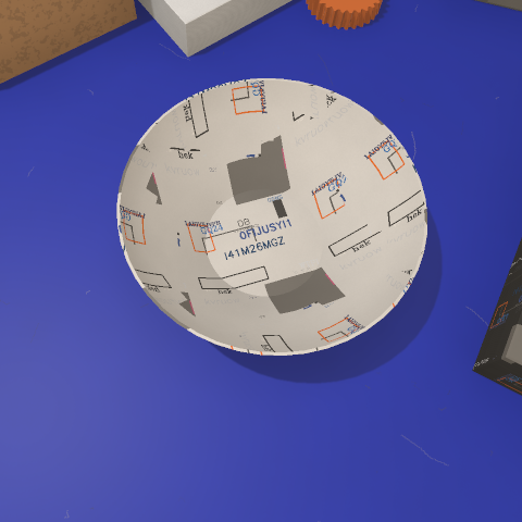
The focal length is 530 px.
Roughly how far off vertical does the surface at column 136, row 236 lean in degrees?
~36 deg.

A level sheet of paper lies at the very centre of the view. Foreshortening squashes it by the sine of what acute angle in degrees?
~68 deg.

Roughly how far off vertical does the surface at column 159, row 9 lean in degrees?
~0 deg.

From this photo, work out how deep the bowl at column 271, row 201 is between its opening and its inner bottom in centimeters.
~4.2 cm.

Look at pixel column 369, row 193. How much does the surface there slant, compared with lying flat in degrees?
~48 deg.

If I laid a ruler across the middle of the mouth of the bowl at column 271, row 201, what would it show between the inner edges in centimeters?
~13.4 cm.

